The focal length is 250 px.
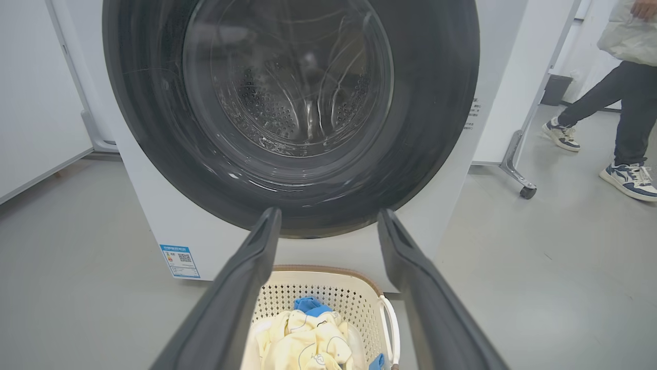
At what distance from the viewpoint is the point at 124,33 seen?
0.305 m

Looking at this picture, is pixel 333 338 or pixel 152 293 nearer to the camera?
pixel 333 338

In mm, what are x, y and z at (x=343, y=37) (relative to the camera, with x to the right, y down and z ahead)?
(23, -194, 344)

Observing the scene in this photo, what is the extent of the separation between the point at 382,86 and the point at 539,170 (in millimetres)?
1334

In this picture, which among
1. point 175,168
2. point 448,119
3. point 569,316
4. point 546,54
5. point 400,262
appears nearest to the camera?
point 400,262

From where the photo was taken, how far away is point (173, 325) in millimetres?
524

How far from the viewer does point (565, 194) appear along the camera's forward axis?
1.054 m

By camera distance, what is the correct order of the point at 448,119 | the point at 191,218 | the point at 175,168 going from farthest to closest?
the point at 191,218
the point at 175,168
the point at 448,119

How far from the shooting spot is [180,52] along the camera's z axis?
1.115 ft

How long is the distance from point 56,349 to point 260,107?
0.625 metres

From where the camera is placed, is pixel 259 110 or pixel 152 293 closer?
pixel 259 110

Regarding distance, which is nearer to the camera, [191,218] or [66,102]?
[191,218]

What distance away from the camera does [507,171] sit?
1.103m

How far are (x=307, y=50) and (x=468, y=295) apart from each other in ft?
2.168

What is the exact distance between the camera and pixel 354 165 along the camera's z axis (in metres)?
0.417

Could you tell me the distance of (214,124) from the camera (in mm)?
408

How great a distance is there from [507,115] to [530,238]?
50.9 cm

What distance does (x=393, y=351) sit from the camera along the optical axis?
364 mm

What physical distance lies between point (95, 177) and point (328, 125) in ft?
3.751

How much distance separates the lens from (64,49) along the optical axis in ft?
2.994

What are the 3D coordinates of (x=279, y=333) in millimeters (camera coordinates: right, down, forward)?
(-84, 277, 452)

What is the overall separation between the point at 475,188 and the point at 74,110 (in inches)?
66.23

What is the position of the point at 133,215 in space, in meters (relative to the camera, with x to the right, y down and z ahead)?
(-0.639, 0.118, 0.831)
